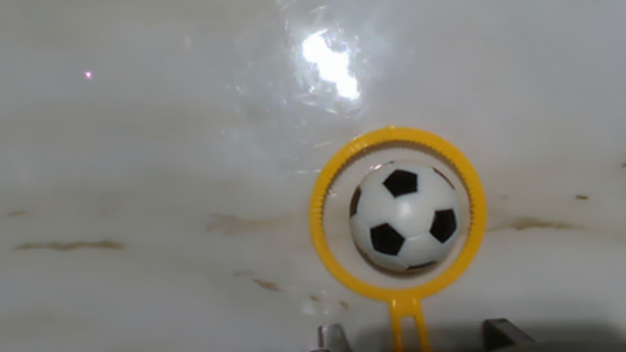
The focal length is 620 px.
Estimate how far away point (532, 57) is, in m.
0.21
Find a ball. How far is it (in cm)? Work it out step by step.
Location: (403, 203)
Edges: (404, 161), (404, 272)
Apparent size = 272 - 161 = 111 px
Physical size ≈ 3.4 cm
Depth = focal length · physical size / apparent size = 620 · 3.4 / 111 = 19.0 cm
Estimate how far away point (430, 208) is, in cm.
18.4
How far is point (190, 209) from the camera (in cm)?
22.1
